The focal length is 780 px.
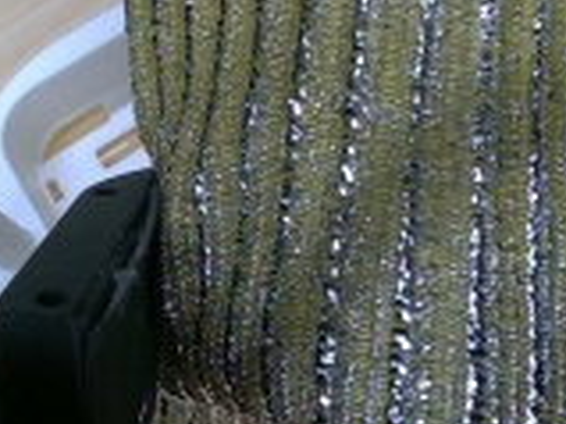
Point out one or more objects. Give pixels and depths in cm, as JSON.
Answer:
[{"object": "white plastic rack", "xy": [30, 126], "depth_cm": 14.9}]

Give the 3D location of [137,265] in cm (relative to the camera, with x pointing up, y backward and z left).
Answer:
(-0.6, -8.4, 1.5)

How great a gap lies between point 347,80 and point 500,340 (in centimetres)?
3.0

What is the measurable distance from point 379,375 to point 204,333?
20mm

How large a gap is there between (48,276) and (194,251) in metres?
0.016

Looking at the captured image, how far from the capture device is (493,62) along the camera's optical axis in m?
0.074

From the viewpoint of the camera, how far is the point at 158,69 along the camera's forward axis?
0.288 ft

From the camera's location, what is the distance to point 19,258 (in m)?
0.130

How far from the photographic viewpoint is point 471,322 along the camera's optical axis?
0.077 metres

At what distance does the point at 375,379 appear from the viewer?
3.08 inches

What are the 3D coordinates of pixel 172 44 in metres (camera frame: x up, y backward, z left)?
(0.018, -0.085, 0.012)

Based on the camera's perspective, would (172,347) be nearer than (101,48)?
Yes

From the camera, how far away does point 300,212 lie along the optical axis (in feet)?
0.258

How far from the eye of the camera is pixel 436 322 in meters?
0.077

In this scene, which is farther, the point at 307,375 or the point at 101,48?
the point at 101,48

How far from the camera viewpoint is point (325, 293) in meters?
0.079

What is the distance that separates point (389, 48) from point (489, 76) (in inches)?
0.40
